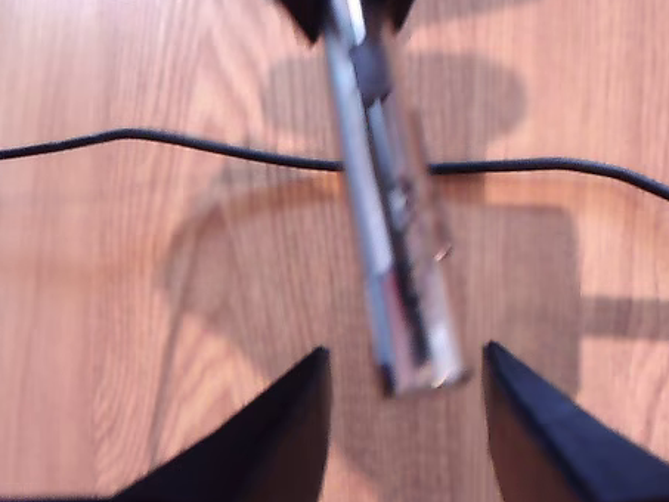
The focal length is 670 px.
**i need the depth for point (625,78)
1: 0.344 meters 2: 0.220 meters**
2

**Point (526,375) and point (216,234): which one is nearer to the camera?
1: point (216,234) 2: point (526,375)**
2

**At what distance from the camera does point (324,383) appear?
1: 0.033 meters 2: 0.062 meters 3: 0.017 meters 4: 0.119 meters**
4

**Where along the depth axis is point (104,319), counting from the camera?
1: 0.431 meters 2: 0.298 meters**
2

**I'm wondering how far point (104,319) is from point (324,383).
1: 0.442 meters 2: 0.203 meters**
2

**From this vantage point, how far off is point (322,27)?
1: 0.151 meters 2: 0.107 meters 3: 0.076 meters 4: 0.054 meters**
1

